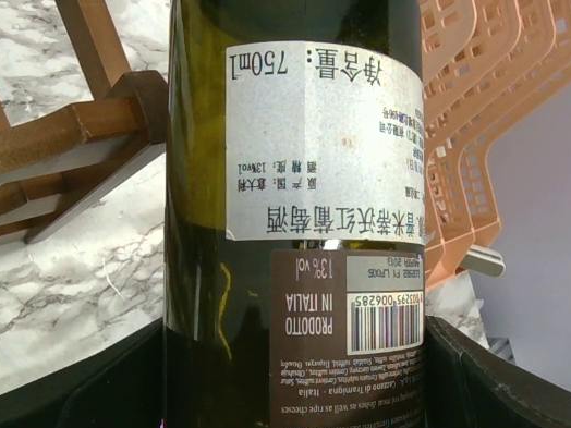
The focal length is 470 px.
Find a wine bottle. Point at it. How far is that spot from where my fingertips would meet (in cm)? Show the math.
Where the fingertips would meet: at (296, 326), depth ≈ 14.9 cm
Wine bottle: at (293, 211), depth ≈ 10.4 cm
Ahead = object depth - fingertip depth = 10.4 - 14.9 = -4.5 cm
Right of the fingertips ≈ 0.2 cm
Down from the fingertips ≈ -3.1 cm
Distance = √(ahead² + right² + down²) = √((-4.5)² + 0.2² + (-3.1)²) = 5.5 cm
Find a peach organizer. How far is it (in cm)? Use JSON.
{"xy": [534, 44], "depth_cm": 47.7}
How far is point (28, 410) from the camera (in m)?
0.075
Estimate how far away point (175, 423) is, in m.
0.113
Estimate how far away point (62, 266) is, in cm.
39.8
